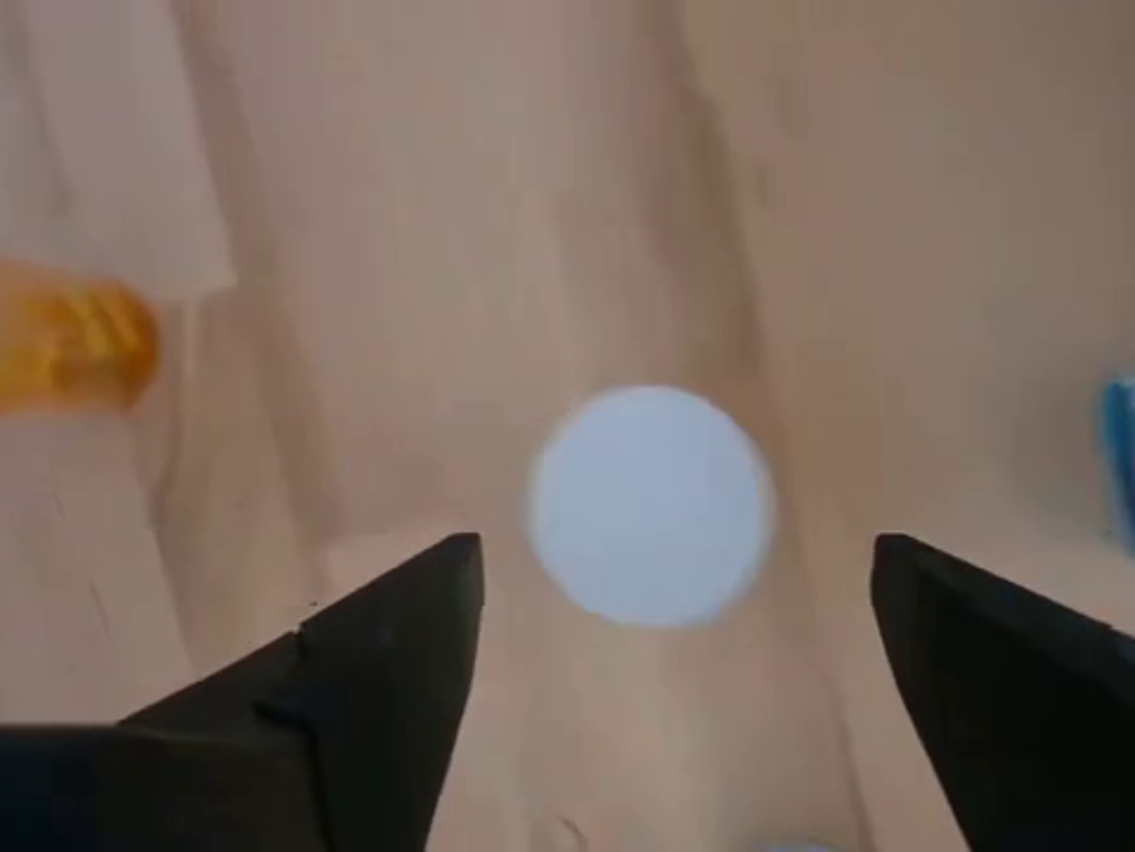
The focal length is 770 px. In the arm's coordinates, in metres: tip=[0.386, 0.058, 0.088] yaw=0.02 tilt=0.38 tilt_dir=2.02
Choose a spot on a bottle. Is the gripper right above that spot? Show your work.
Bottle: pixel (649, 507)
Spot straight below the gripper: (699, 530)
Error right in the picture ≈ -0.009 m
Error up in the picture ≈ 0.004 m
Picture right, in the arm's axes = (cos(yaw), sin(yaw)) = (cos(0.02), sin(0.02)) = (1.000, 0.020)
Picture up, in the arm's axes = (-sin(yaw), cos(yaw)) = (-0.020, 1.000)
Move = error right × picture right + error up × picture up = -0.009 × (1.000, 0.020) + 0.004 × (-0.020, 1.000) = (-0.009, 0.004) m
New position = tip + move = (0.386, 0.058) + (-0.009, 0.004) = (0.377, 0.062) m
Distance to move = √((-0.009)² + 0.004²) = 0.010 m
Lined up (within 0.02 m)? 0.010 < 0.02, so yes
